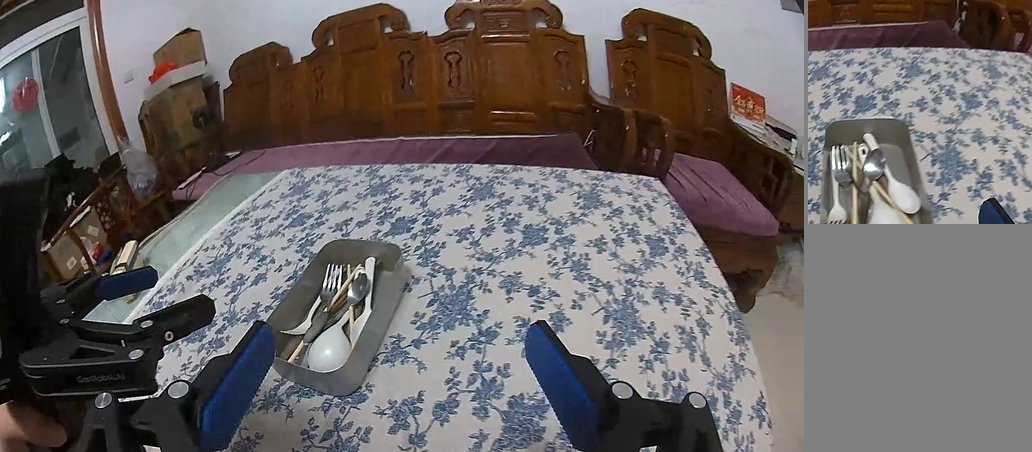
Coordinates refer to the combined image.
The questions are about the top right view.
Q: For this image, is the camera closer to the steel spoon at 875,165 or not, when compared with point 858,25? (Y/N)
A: Y
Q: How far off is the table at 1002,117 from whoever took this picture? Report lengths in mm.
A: 528
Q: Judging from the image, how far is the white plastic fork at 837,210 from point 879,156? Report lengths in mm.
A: 98
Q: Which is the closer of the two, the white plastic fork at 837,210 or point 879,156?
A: white plastic fork at 837,210
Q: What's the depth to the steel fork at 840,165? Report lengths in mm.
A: 359
